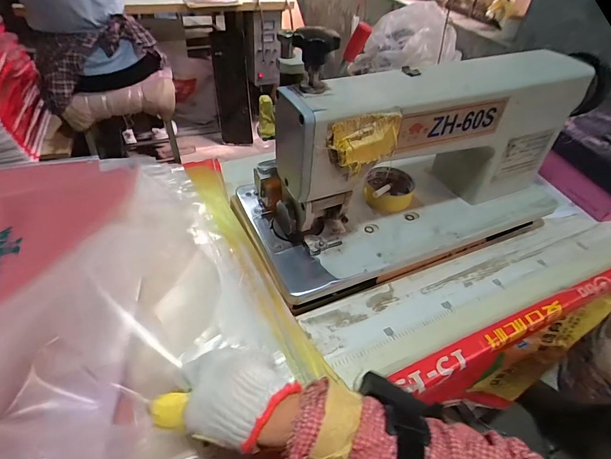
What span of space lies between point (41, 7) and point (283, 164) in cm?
129.3

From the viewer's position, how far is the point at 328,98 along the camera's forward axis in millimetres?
379

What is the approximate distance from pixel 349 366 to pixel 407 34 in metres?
1.352

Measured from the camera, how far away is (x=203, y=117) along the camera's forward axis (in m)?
2.310

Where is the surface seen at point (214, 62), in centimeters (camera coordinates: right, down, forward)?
(-52.1, -94.9, 201.1)

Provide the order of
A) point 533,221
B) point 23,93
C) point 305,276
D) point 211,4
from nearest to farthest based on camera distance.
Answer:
point 305,276
point 533,221
point 23,93
point 211,4

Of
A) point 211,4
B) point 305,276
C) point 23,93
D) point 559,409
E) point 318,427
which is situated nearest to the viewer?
point 318,427

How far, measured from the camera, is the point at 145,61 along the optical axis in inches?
56.30

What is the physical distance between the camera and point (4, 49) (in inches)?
54.00

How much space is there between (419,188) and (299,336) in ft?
1.276

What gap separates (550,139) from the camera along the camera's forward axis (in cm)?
54.9

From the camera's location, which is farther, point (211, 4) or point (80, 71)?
point (211, 4)

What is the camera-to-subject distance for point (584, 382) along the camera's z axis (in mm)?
903

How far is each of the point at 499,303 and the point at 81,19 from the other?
152.6 cm

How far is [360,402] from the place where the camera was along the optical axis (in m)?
0.292

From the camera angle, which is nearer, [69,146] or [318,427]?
[318,427]

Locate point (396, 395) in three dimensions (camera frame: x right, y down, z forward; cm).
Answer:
(8.6, 15.6, 33.8)

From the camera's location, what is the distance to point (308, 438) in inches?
10.35

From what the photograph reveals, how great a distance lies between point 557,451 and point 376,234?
1.045 meters

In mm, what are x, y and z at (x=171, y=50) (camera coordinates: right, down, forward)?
(-722, -960, 1894)

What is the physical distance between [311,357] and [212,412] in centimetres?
16.2

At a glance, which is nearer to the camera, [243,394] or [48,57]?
[243,394]

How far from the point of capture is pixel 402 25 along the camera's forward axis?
4.536ft
